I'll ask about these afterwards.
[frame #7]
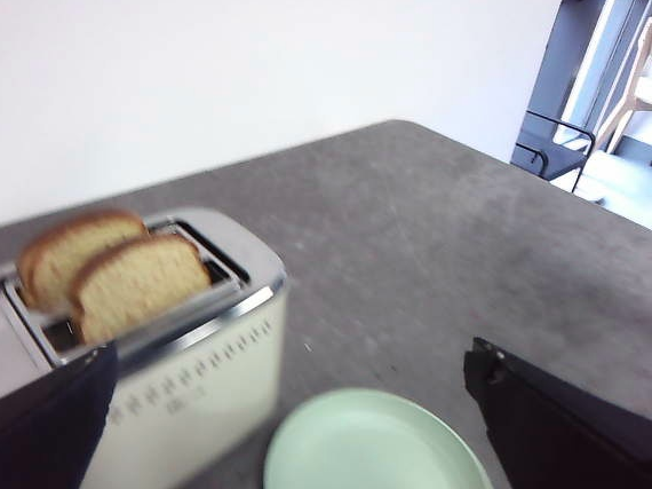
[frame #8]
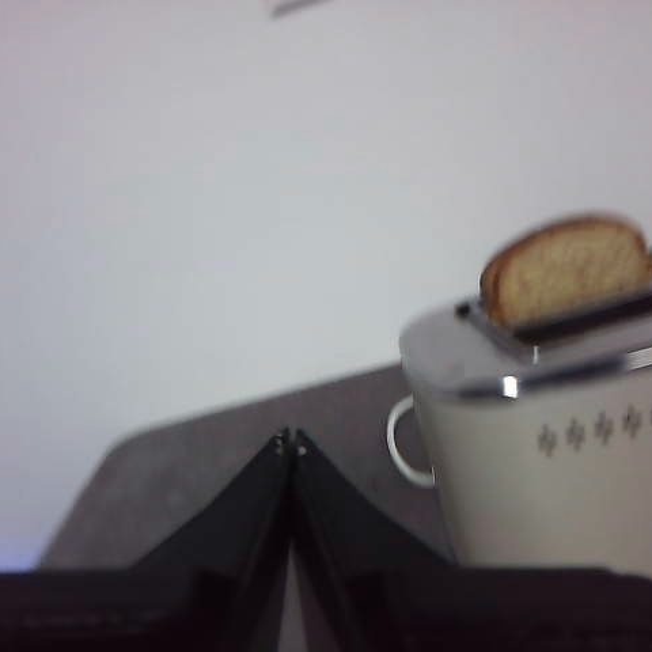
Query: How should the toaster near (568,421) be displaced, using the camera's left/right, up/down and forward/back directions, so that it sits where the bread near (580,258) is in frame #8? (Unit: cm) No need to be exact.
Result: right: 4 centimeters, up: 9 centimeters, forward: 8 centimeters
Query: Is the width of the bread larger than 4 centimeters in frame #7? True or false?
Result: true
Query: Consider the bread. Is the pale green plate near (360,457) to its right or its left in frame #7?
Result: right
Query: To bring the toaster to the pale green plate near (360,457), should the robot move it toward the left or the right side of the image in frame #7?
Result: right
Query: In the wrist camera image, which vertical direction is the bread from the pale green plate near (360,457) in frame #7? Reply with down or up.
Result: up
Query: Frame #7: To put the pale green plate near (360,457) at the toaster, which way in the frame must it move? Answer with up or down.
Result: up
